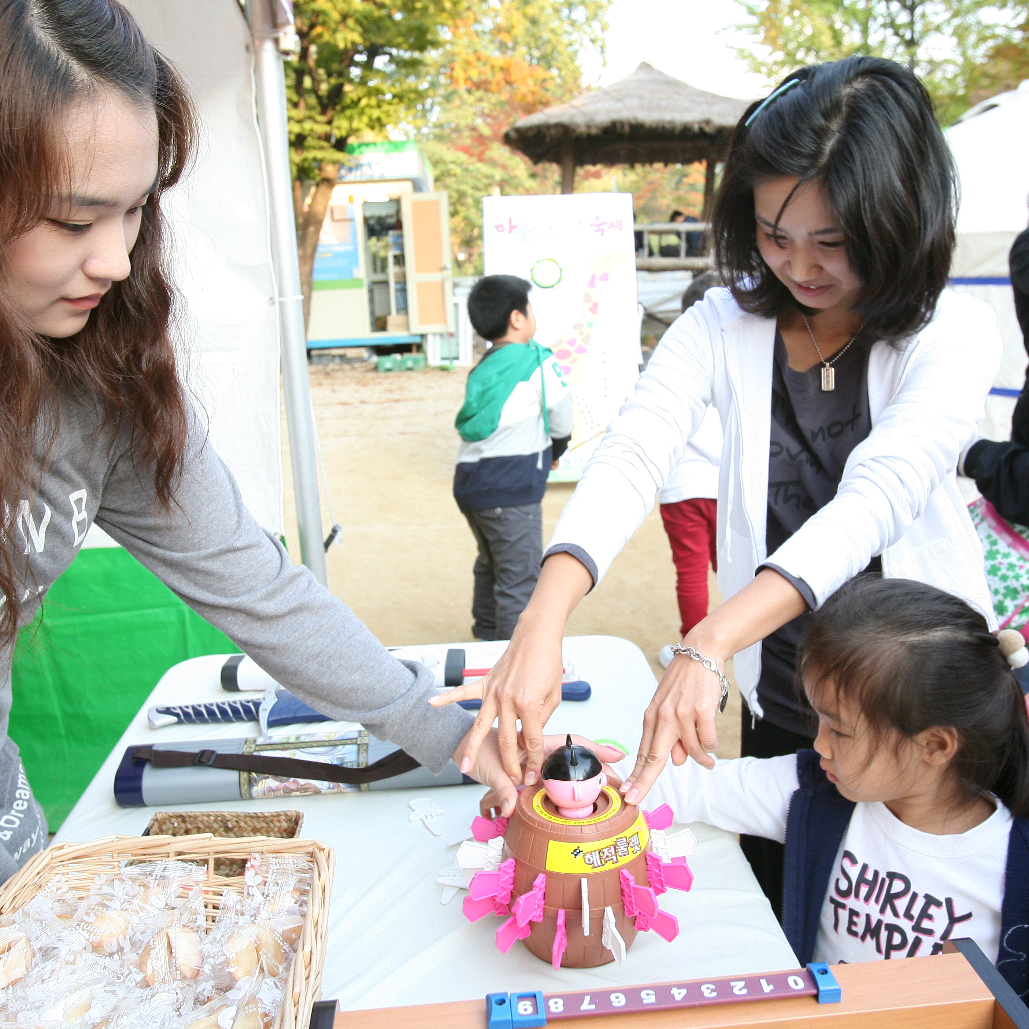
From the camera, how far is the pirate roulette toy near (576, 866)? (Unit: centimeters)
86.9 centimeters
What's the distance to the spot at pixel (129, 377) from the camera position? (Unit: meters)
0.881 meters
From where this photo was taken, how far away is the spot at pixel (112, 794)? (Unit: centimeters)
117.8 centimeters
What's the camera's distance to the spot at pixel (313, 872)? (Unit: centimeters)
84.8 centimeters
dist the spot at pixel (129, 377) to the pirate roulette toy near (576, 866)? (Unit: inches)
20.8 inches
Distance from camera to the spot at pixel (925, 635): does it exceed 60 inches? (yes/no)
no
